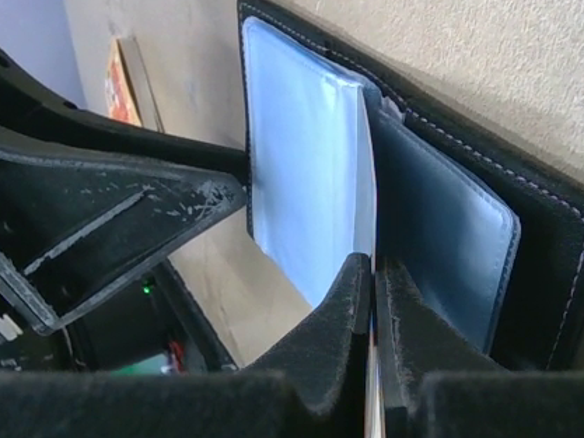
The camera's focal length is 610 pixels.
(1) Give me the depth of the spot at pixel 325,265. No need to be exact.
Solution: The depth is 198 mm.
(2) Q: distance between the spot at pixel 9,311 and the spot at pixel 493,16? No need to be exact.
Solution: approx 193 mm
(3) Say which is more distant from the camera: the spot at pixel 188,258 or the spot at pixel 9,311.
Solution: Looks like the spot at pixel 188,258.
(4) How much extra distance from the camera does the spot at pixel 114,249 have compared with the spot at pixel 493,16? No need to be exact.
Solution: 112 mm, approximately.
(5) From the camera, how far is the spot at pixel 157,350? No need to be exact.
Solution: It's 486 mm away.
(6) Depth estimate for the spot at pixel 579,213, please. No need to be exact.
Solution: I'd estimate 105 mm.
(7) How far is the spot at pixel 114,249 located from the spot at pixel 325,265? No need to be exact.
Solution: The distance is about 81 mm.
(8) Tell me how far it is between the spot at pixel 579,213 and the spot at pixel 157,350. No need to be exact.
Solution: ~423 mm
